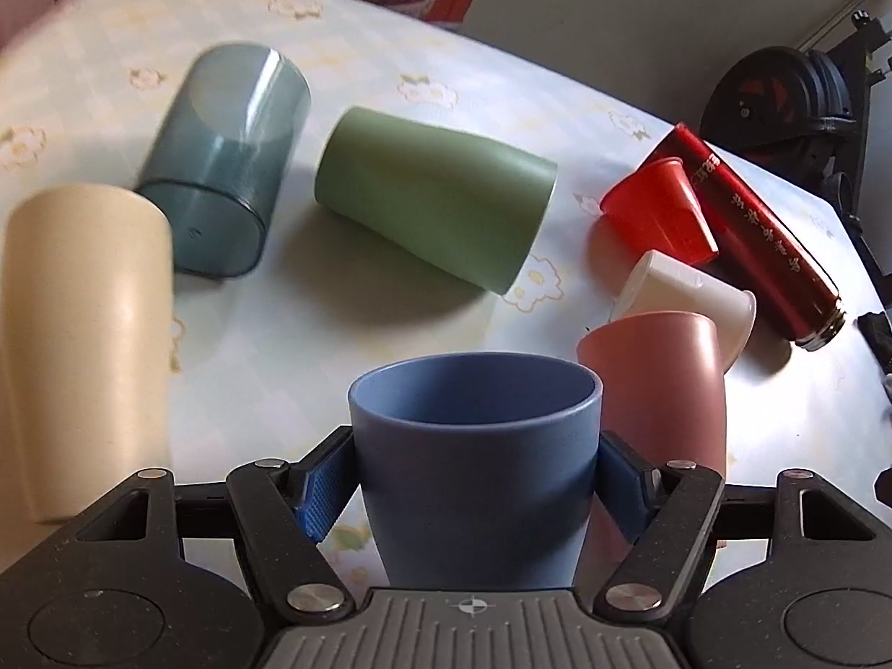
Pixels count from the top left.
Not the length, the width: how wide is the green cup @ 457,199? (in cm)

5.9 centimeters, roughly.

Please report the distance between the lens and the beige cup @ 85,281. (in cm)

13.6 centimeters from the camera.

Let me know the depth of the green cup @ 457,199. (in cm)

I'd estimate 23.1 centimeters.

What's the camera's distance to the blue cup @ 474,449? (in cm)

Its depth is about 10.2 centimeters.

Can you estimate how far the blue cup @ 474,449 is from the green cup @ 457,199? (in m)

Looks like 0.150 meters.

